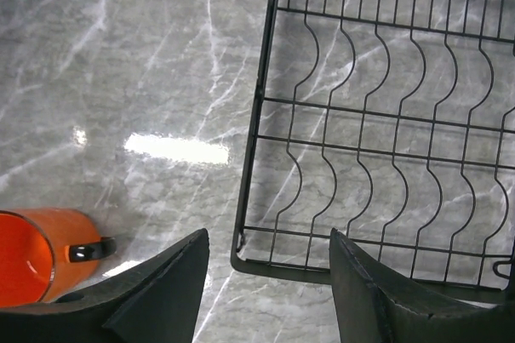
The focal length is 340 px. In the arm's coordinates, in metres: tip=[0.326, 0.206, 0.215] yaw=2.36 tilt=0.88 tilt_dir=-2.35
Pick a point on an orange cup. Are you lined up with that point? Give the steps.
Orange cup: at (34, 251)
Spot straight below the gripper: (275, 215)
Gap right in the picture: about -0.246 m
Gap up in the picture: about -0.037 m
Picture right, in the arm's axes = (cos(yaw), sin(yaw)) = (cos(2.36), sin(2.36)) = (-0.710, 0.704)
Picture up, in the arm's axes = (-sin(yaw), cos(yaw)) = (-0.704, -0.710)
Move = gap right * picture right + gap up * picture up = -0.246 * (-0.710, 0.704) + (-0.037) * (-0.704, -0.710) = (0.201, -0.147) m
Goal = tip + move = (0.326, 0.206) + (0.201, -0.147) = (0.527, 0.059) m
Distance to move = sqrt(0.201^2 + (-0.147)^2) = 0.249 m
Lined up (within 0.02 m)? 0.249 >= 0.02, so no
